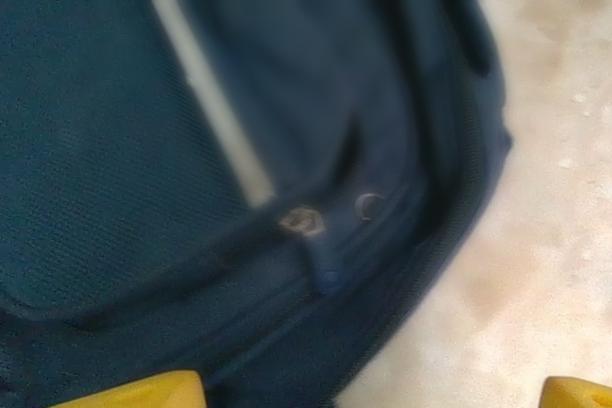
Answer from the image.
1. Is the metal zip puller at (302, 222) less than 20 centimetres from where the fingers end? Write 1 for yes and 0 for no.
1
